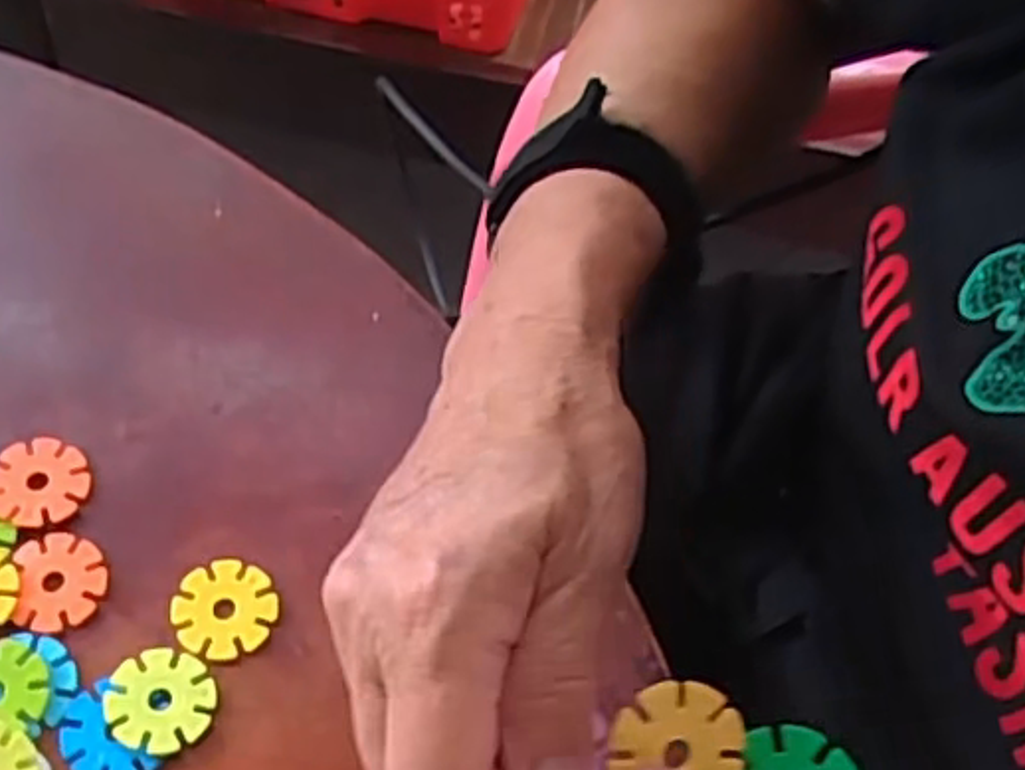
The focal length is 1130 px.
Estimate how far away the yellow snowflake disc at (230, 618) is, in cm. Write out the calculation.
Endpoints: (169, 612), (279, 612)
Physical size ~ 3.4 cm
Apparent size = 279 - 169 = 110 px
Distance from the camera = focal length * physical size / apparent size = 1130 * 3.4 / 110 = 34.9 cm
